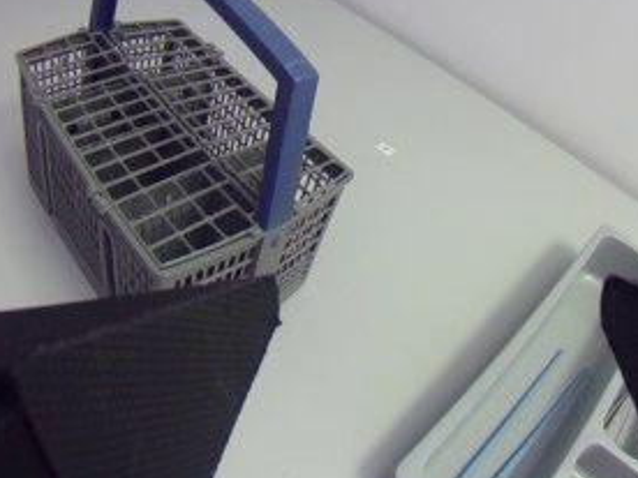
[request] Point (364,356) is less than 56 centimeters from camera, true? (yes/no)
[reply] Yes
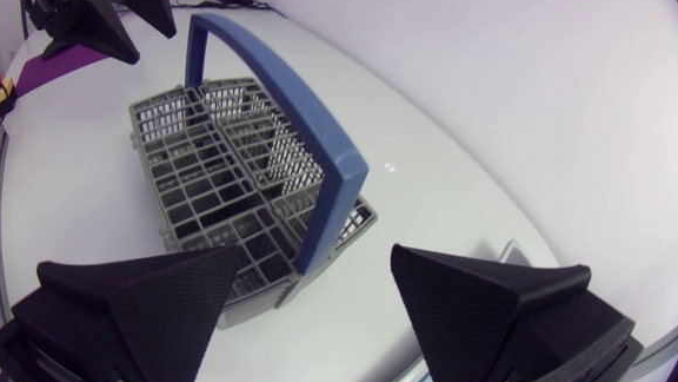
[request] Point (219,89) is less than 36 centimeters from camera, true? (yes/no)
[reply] Yes
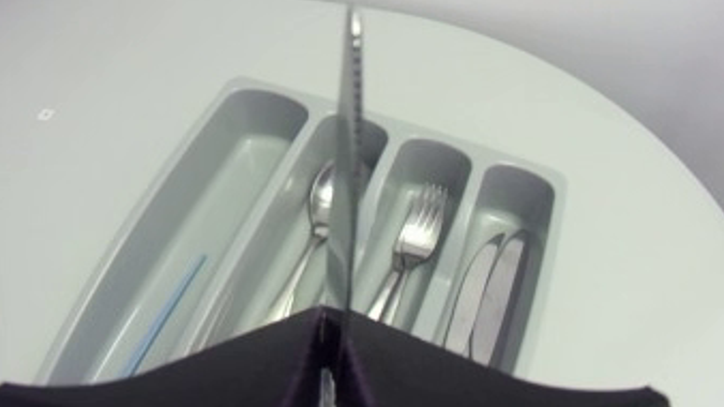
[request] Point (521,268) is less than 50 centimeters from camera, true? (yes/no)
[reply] Yes
